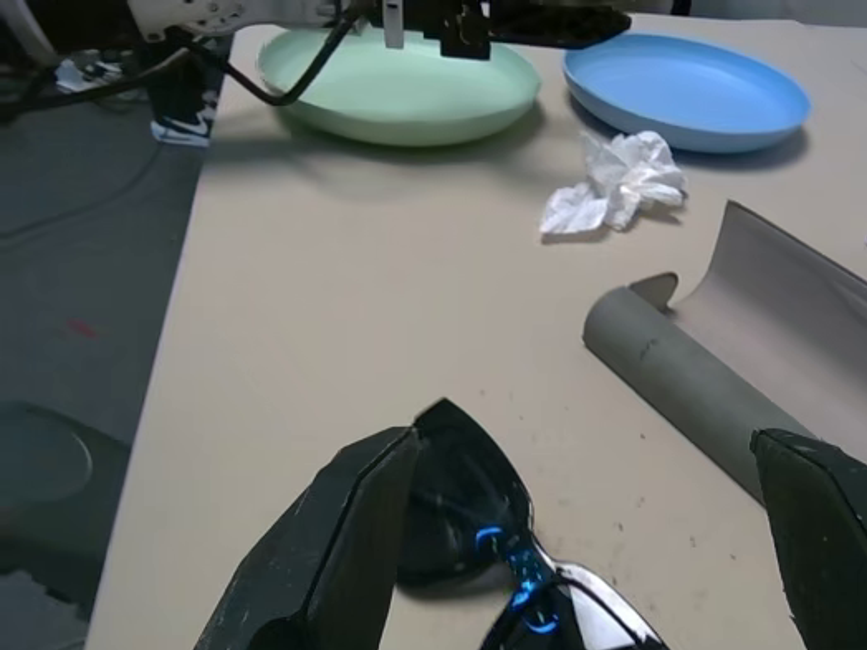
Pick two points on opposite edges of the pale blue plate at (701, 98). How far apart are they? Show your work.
True span ~ 17.8 cm
Opposite edges: (564, 60), (797, 125)
Span in pixels = sqrt((797 - 564)**2 + (125 - 60)**2) = 242 px
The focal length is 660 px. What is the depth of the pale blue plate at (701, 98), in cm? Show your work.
Distance = focal length * true span / span in pixels = 660 * 17.8 / 242 = 48.5 cm
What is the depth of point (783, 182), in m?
0.44
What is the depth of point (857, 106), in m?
0.57
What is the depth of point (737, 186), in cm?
42.6
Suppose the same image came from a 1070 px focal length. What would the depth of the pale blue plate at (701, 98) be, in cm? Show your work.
Distance = focal length * true span / span in pixels = 1070 * 17.8 / 242 = 78.7 cm
